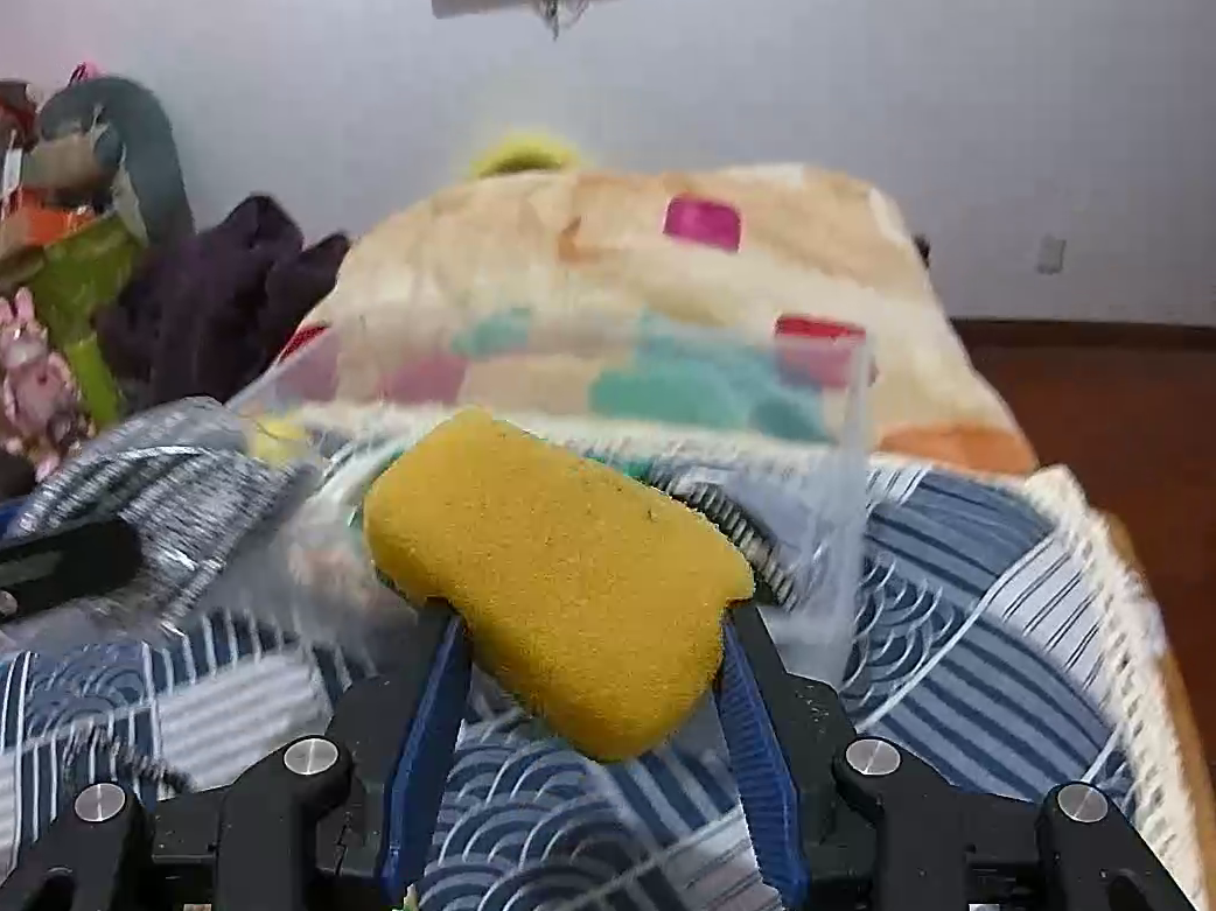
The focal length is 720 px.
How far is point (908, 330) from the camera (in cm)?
60.9
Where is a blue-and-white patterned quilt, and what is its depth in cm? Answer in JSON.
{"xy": [956, 607], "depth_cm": 23.8}
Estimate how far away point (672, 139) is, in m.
1.447
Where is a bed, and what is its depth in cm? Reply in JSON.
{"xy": [955, 685], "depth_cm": 21.3}
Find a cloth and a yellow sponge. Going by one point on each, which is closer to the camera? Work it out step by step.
Cloth: at (186, 513), depth: about 14.4 cm
Yellow sponge: at (559, 583), depth: about 9.8 cm
Depths: 9.8 < 14.4
Closer to the camera: yellow sponge
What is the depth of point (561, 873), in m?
0.182
